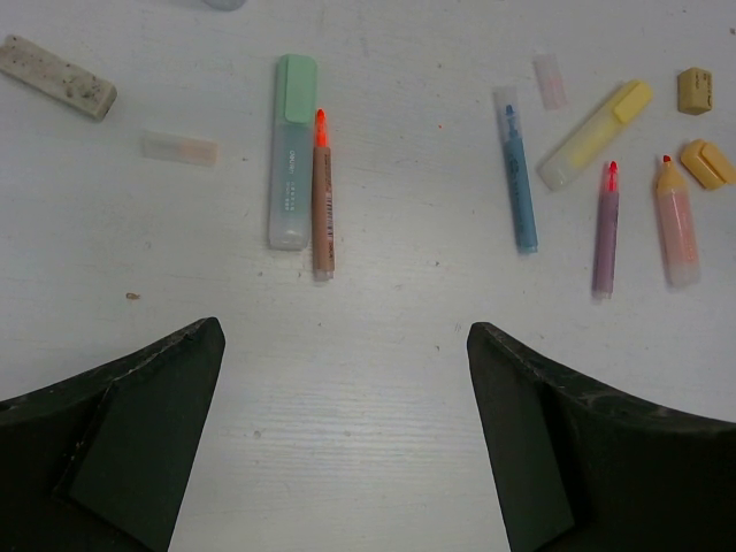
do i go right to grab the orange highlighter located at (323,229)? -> no
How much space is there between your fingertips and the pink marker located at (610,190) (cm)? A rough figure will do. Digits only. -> 28
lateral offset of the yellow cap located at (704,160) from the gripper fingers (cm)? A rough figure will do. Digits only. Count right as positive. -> +28
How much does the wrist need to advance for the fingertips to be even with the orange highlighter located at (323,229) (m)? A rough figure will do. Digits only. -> 0.11
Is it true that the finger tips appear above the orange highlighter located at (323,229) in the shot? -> no
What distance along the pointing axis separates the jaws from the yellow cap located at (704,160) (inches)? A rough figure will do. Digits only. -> 9
